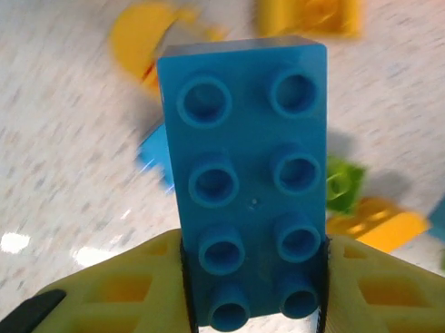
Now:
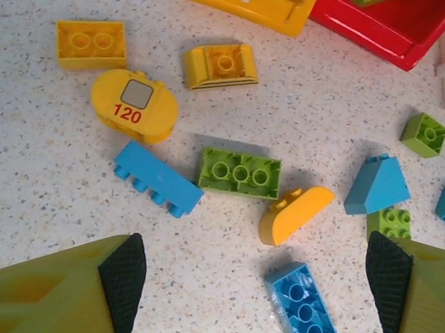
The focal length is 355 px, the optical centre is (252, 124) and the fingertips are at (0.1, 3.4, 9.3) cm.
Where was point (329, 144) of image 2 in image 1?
[429, 140]
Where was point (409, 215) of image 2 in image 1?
out of view
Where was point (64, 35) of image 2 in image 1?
out of view
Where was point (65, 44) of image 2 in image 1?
out of view
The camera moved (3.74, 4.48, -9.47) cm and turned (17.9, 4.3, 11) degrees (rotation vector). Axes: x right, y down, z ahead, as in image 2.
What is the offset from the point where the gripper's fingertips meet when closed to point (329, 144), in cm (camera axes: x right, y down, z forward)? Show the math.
Match in image 1: (429, 140)
Lens distortion: small
Corrected for the turn = (429, 140) rotated by (-17.9, -4.3, -11) degrees = (415, 220)
Shift in x = 415 - 329 = 86 px
Pixels from centre = 415 - 252 = 163 px
Depth = (focal length * move right - pixels from centre * move ahead) / shift = (355 * 3.74 - 163 * (-9.47)) / 86 = (1327.7 - (-1543.61)) / 86 = 2871.31 / 86 = 33.4 cm
Right of the camera = (x - centre x) * depth / focal length = (329 - 252) * 33.4 / 355 = 7.2 cm
Down from the camera = (y - centre y) * depth / focal length = (144 - 124) * 33.4 / 355 = 1.9 cm
Offset = (right, down, depth) - fingertips = (7.2, 1.9, 33.4) - (0.1, 3.4, 9.3) = (7.1, -1.5, 24.1) cm
If I closed now, would that point be between the fingertips? no
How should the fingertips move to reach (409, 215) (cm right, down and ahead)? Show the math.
Match in image 1: out of view, so can't triangulate
Depth ~ 30.8 cm
Right of the camera = (x - centre x) * depth / focal length = (409 - 252) * 30.8 / 355 = 13.6 cm
Down from the camera = (y - centre y) * depth / focal length = (215 - 124) * 30.8 / 355 = 7.9 cm
Offset = (right, down, depth) - fingertips = (13.6, 7.9, 30.8) - (0.1, 3.4, 9.3) = (13.5, 4.5, 21.5) cm
If I closed now, would that point be between the fingertips? no
